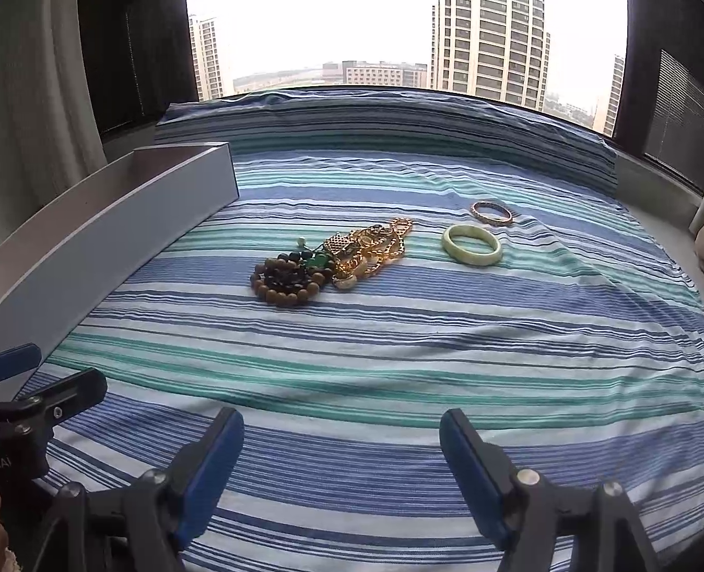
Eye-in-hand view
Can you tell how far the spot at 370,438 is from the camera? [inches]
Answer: approximately 7.6 inches
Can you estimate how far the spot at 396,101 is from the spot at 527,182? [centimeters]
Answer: approximately 32.1 centimeters
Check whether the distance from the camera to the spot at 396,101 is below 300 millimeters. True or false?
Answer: false
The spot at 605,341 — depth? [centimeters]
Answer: approximately 25.1 centimeters
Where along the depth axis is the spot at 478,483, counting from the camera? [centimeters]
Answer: approximately 7.1 centimeters
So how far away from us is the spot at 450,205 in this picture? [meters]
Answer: approximately 0.456 meters
